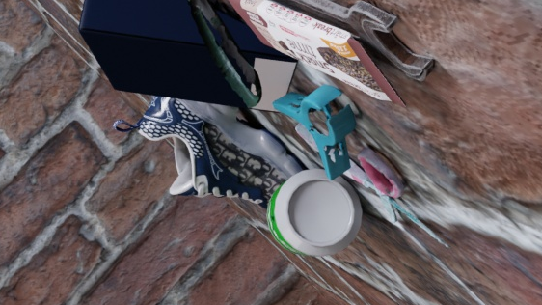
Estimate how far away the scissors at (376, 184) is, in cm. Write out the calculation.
Edges: (296, 124), (445, 244)
Physical span across the view ~ 16.9 cm
Apparent span = sqrt((445 - 296)**2 + (244 - 124)**2) = 191 px
Focal length ~ 880 px
Distance = focal length * physical span / apparent span = 880 * 16.9 / 191 = 77.9 cm
